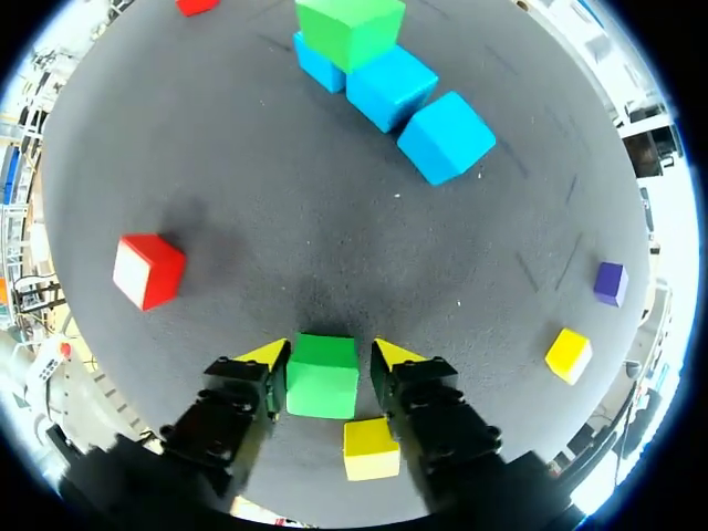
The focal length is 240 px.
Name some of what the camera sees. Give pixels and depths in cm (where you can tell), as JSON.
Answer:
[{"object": "yellow cube", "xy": [370, 447], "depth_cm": 9.3}, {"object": "purple cube", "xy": [610, 282]}]

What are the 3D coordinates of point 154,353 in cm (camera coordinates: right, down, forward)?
(-13.1, 6.8, 11.7)

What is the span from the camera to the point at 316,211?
0.107 metres

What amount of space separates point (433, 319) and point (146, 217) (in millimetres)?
178

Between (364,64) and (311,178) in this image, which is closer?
(364,64)

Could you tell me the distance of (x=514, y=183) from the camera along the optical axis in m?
0.102

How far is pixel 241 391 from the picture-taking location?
6.2 centimetres

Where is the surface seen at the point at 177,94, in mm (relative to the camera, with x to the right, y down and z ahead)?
(-112, -113, 101)

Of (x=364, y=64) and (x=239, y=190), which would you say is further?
(x=239, y=190)

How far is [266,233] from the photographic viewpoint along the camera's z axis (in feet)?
0.354

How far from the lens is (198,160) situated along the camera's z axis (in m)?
0.105

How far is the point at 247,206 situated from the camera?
107mm

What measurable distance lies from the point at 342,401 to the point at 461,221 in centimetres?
10.0

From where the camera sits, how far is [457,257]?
0.350 feet

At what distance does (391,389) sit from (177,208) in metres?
0.138

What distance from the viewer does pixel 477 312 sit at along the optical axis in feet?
0.357

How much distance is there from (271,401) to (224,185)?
0.102 metres
